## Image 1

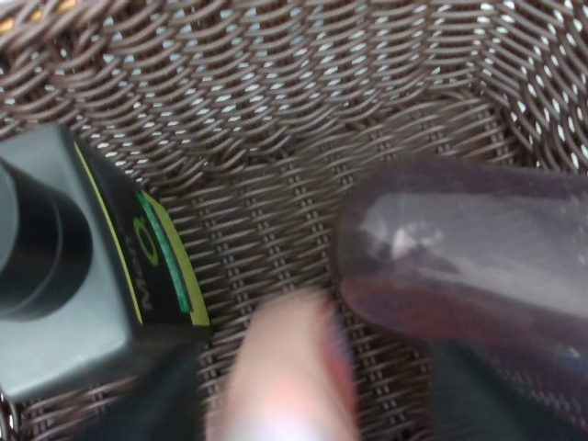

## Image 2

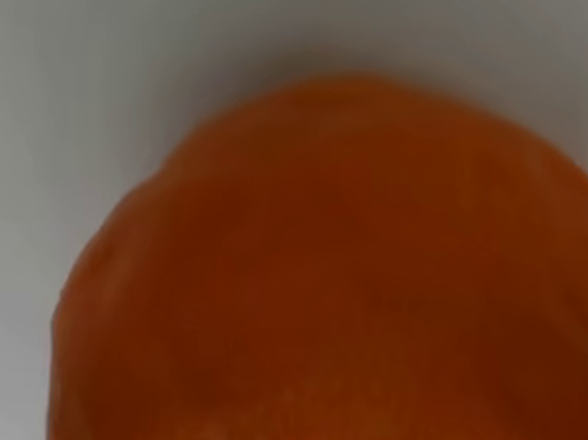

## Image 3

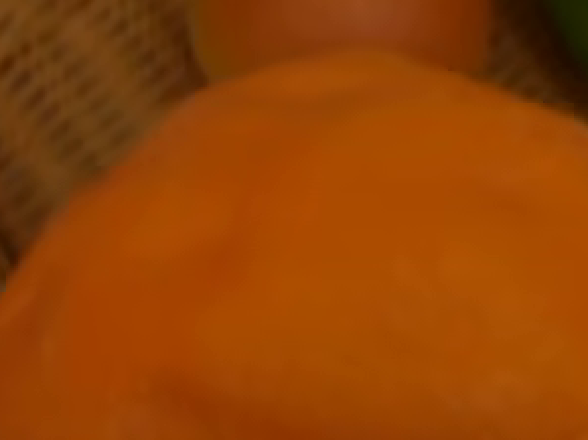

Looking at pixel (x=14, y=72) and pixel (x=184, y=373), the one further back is pixel (x=14, y=72).
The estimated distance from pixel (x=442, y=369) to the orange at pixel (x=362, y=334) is 0.6cm.
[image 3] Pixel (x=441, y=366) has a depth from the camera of 8.7cm.
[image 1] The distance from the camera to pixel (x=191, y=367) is 10.8cm.
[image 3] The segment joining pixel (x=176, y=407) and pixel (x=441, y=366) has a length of 1.9cm.
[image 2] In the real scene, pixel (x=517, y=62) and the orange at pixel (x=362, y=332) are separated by 5.5cm, point to point.
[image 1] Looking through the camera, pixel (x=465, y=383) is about 10.0cm away.
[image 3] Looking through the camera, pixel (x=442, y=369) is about 8.7cm away.
